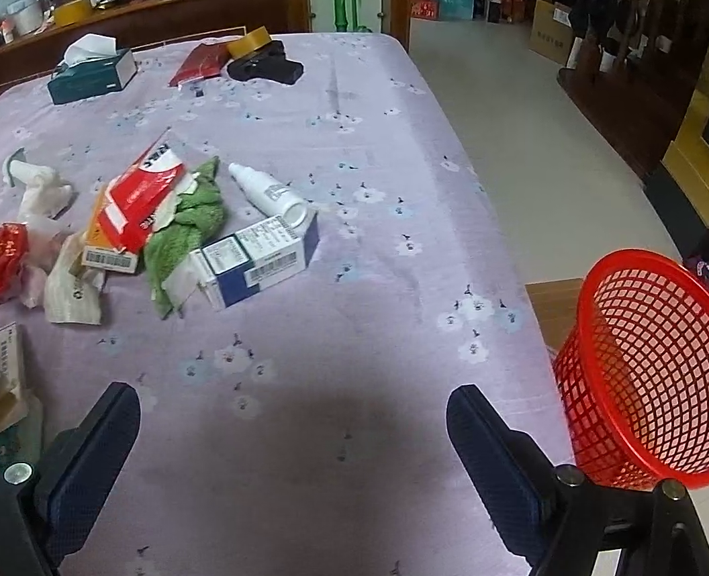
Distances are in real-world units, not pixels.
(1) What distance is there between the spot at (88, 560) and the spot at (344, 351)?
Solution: approx. 0.215 meters
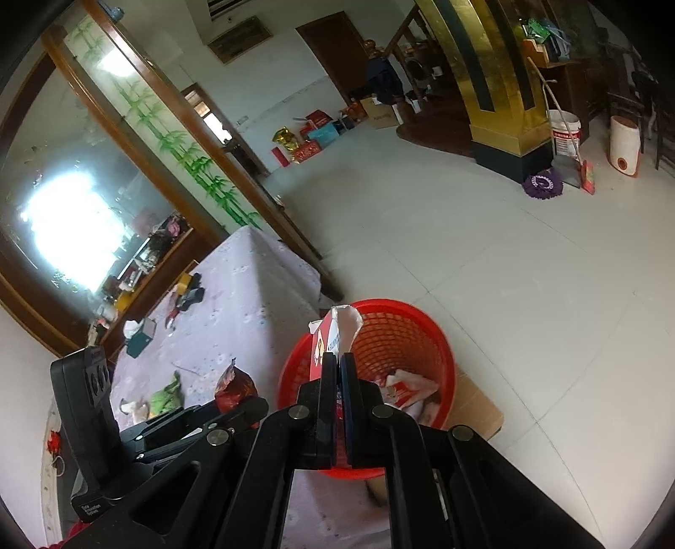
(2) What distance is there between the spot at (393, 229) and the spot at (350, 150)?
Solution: approx. 1.934 meters
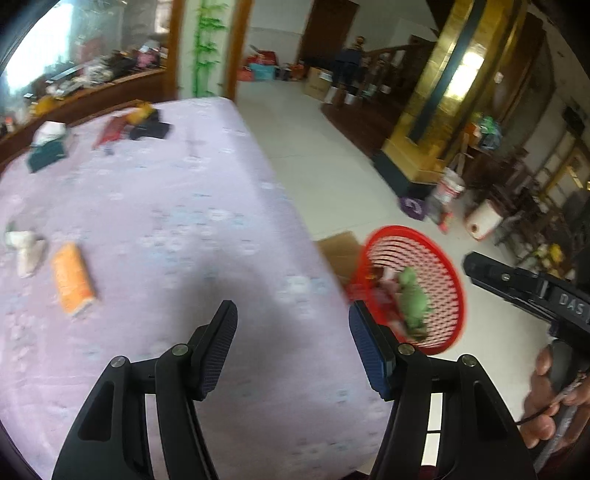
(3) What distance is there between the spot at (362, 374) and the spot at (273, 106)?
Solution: approx. 2.932 meters
